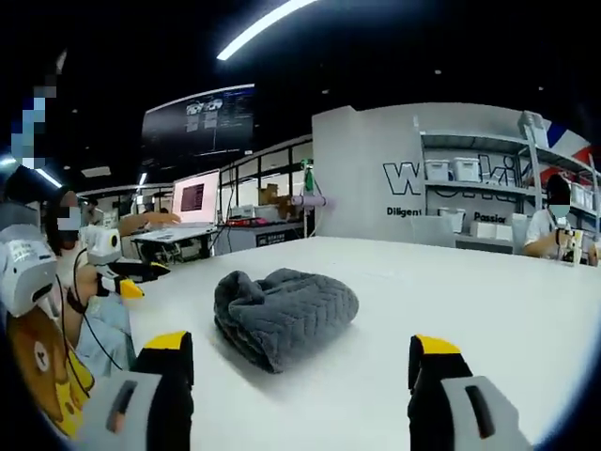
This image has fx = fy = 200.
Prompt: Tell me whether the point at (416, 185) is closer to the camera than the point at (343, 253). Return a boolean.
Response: false

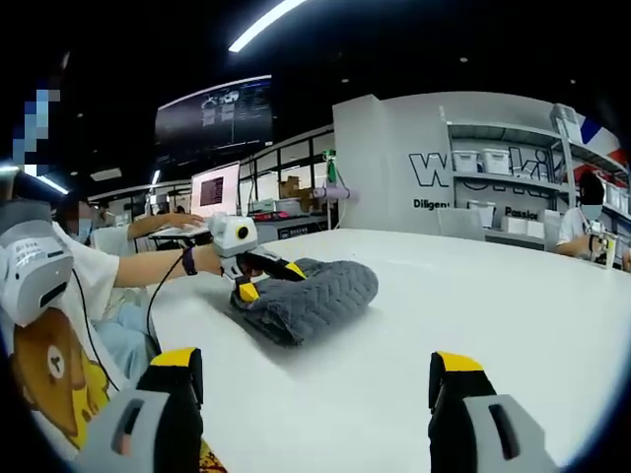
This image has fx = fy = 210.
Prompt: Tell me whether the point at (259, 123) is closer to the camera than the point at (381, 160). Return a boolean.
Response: true

